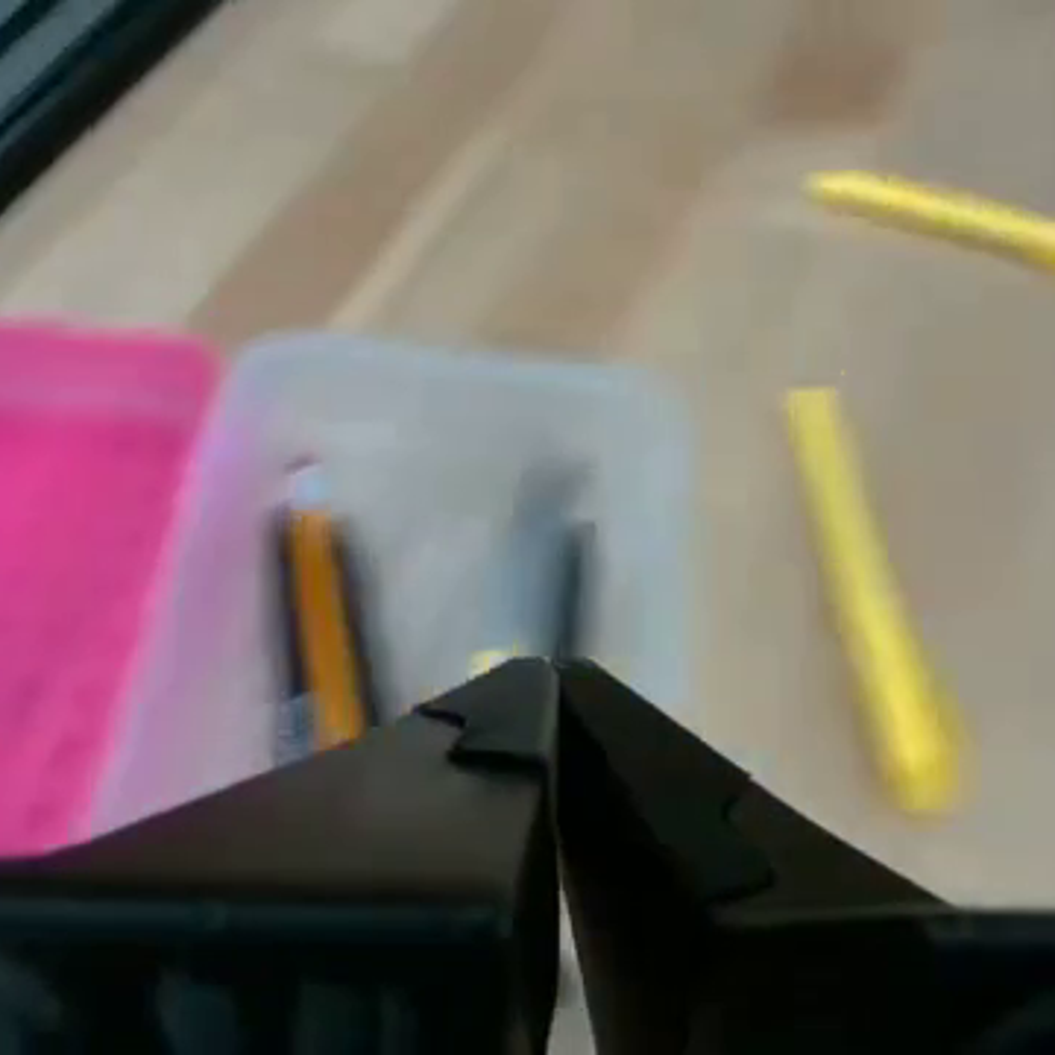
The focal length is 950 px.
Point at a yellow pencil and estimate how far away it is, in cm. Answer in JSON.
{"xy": [904, 704], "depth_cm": 25.9}
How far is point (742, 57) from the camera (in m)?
0.407
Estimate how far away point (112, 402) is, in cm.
32.0
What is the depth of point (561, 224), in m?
0.362
